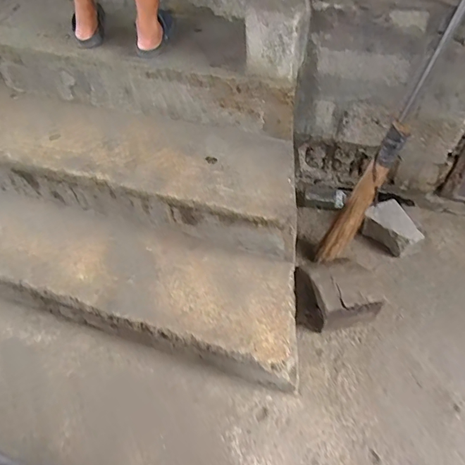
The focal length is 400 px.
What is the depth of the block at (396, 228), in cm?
152.8
